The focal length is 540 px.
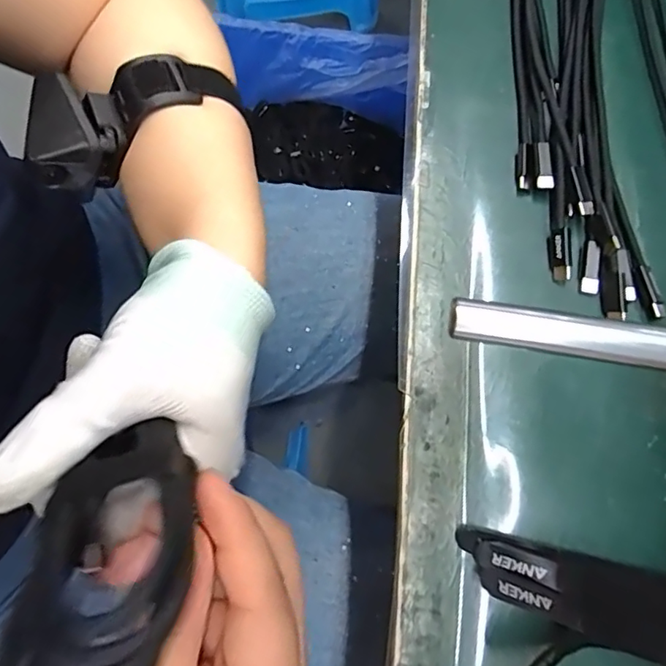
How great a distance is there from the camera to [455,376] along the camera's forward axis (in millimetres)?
261

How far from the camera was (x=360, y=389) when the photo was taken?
2.298ft

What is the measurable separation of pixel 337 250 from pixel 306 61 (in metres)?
0.616

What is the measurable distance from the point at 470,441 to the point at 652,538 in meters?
0.083

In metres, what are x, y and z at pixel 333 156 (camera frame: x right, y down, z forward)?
(0.003, -0.365, 1.051)

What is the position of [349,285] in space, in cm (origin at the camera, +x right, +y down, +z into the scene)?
(1.5, -4.6, 47.4)

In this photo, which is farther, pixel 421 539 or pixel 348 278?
pixel 348 278

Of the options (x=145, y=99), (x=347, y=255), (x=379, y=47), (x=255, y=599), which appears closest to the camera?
(x=255, y=599)

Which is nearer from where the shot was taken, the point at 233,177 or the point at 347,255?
the point at 233,177

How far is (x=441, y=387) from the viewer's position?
0.854 feet

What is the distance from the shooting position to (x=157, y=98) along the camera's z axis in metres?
0.241

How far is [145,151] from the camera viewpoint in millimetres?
240

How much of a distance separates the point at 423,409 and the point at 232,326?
104 mm

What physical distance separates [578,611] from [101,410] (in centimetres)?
19.7

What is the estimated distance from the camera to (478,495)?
25.3cm

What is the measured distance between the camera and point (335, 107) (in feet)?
3.455

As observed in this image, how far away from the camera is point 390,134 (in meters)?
1.068

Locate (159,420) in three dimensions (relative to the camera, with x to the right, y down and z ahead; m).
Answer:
(-0.057, 0.027, 0.189)

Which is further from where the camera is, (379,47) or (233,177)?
(379,47)

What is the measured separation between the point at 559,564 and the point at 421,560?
0.184 ft

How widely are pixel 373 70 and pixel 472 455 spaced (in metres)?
0.838

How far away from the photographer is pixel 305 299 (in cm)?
46.8

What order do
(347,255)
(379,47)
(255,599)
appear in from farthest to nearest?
1. (379,47)
2. (347,255)
3. (255,599)
